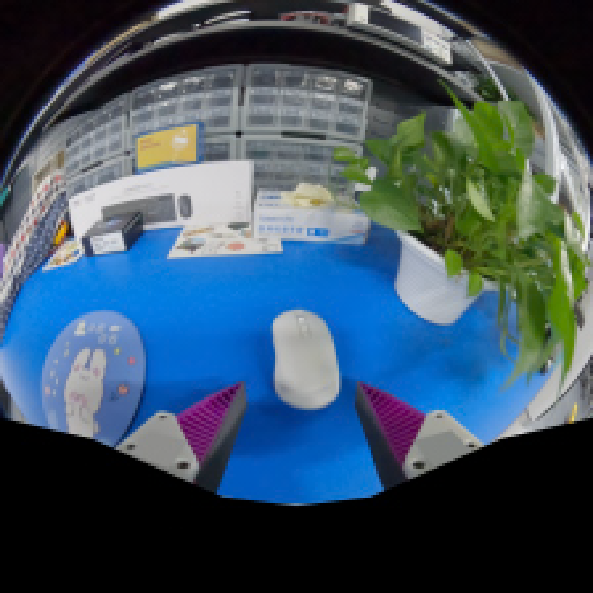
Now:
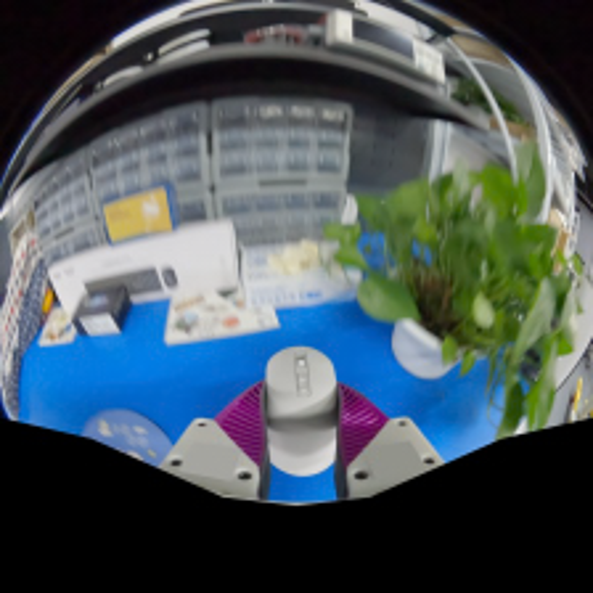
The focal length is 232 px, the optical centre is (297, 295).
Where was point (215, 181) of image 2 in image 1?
[242, 127]
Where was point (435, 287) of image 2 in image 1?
[440, 225]
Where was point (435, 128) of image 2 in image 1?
[453, 114]
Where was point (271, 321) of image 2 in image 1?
[275, 248]
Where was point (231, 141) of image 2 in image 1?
[261, 97]
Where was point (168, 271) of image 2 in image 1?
[184, 197]
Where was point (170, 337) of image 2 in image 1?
[174, 254]
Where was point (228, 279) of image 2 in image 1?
[241, 215]
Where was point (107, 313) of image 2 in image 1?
[118, 231]
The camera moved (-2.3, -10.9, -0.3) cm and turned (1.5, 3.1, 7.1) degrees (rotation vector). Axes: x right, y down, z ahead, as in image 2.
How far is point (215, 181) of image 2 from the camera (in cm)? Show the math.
Same point in image 1: (242, 127)
Lens distortion: too large to triangulate
Depth: about 39.0 cm
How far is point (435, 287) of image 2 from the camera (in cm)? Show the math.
Same point in image 1: (440, 225)
Lens distortion: too large to triangulate
Depth: about 30.1 cm
